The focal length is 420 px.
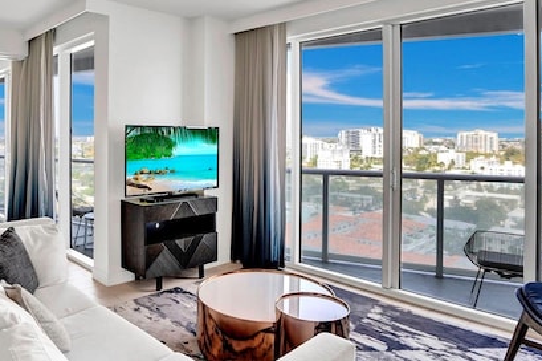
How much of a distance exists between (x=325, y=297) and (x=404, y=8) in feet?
7.56

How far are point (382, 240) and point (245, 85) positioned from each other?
1946mm

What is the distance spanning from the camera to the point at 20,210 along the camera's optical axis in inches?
183

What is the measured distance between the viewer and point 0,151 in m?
6.00

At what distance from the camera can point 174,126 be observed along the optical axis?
380 centimetres

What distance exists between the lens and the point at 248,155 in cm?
427

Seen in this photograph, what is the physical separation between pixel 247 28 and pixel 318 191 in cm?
177

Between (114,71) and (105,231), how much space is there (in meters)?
1.44

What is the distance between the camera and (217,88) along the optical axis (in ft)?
13.8

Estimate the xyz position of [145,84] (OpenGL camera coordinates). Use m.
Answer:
(-1.19, 0.91, -3.77)

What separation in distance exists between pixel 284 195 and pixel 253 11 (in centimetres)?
181

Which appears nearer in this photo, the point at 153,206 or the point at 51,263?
the point at 51,263

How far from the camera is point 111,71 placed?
349 cm

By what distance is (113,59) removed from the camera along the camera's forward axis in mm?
3498

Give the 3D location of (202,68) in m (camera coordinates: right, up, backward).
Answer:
(-0.70, 1.13, -4.08)

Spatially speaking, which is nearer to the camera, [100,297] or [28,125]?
[100,297]

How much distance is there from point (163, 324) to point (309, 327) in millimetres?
1296

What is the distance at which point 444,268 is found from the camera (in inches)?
143

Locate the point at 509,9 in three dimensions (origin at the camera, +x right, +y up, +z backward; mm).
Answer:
(1671, 1221, -3154)

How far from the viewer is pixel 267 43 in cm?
407

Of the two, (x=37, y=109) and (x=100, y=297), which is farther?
(x=37, y=109)

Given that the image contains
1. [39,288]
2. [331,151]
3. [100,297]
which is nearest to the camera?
[39,288]

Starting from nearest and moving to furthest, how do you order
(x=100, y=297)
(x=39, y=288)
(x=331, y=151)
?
(x=39, y=288)
(x=100, y=297)
(x=331, y=151)
